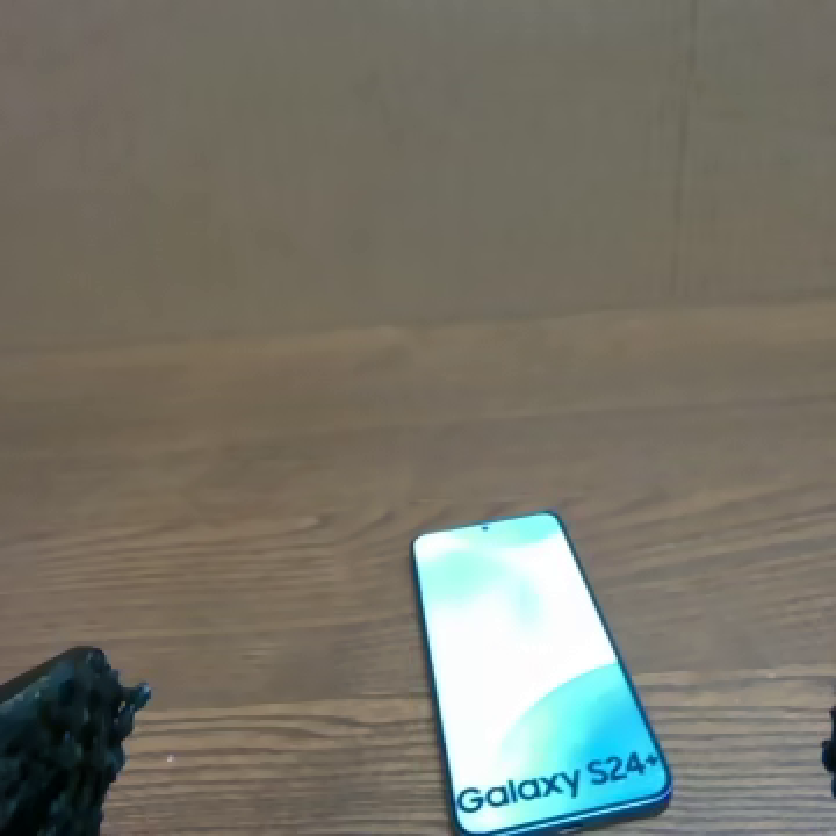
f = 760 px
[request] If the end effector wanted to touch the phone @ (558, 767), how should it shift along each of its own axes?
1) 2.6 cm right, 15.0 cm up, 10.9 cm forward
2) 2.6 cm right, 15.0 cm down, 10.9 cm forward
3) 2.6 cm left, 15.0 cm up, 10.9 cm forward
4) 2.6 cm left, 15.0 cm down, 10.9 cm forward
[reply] 2
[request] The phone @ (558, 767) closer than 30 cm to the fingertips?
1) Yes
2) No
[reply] 1
